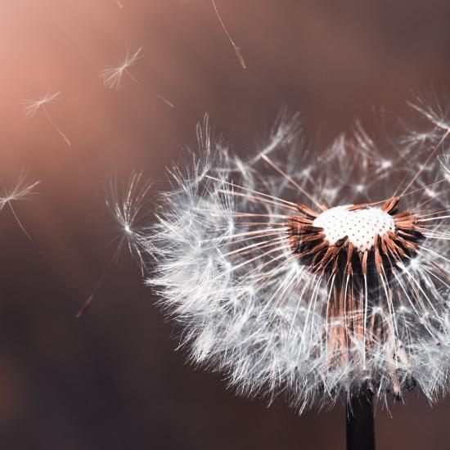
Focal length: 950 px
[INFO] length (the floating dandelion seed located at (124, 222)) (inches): 0.8
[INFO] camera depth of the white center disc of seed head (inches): 3.6
